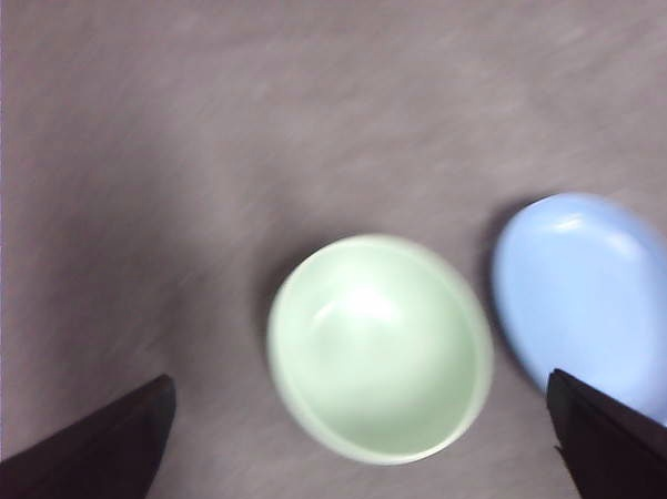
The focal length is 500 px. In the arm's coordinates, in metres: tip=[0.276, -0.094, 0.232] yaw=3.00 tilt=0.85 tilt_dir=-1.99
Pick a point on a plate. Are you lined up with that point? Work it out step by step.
Plate: at (605, 304)
Where the gripper would land, going straight down: (264, 462)
Error right in the image ≈ 0.277 m
Error up in the image ≈ 0.129 m
Image right, in the arm's axes = (cos(yaw), sin(yaw)) = (cos(3.00), sin(3.00)) = (-0.990, 0.141)
Image up, in the arm's axes = (-sin(yaw), cos(yaw)) = (-0.141, -0.990)
Move = error right · image right + error up · image up = 0.277 · (-0.990, 0.141) + 0.129 · (-0.141, -0.990) = (-0.292, -0.089) m
Goal = tip + move = (0.276, -0.094) + (-0.292, -0.089) = (-0.016, -0.183) m
Length of the move = √((-0.292)² + (-0.089)²) = 0.305 m
Lined up (within 0.02 m)? 0.305 ≥ 0.02, so no
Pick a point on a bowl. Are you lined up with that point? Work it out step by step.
Bowl: at (380, 346)
Where the gripper would land, going straight down: (264, 462)
Error right in the image ≈ 0.076 m
Error up in the image ≈ 0.077 m
Image right, in the arm's axes = (cos(yaw), sin(yaw)) = (cos(3.00), sin(3.00)) = (-0.990, 0.141)
Image up, in the arm's axes = (-sin(yaw), cos(yaw)) = (-0.141, -0.990)
Move = error right · image right + error up · image up = 0.076 · (-0.990, 0.141) + 0.077 · (-0.141, -0.990) = (-0.086, -0.066) m
Goal = tip + move = (0.276, -0.094) + (-0.086, -0.066) = (0.190, -0.160) m
Length of the move = √((-0.086)² + (-0.066)²) = 0.108 m
Lined up (within 0.02 m)? 0.108 ≥ 0.02, so no
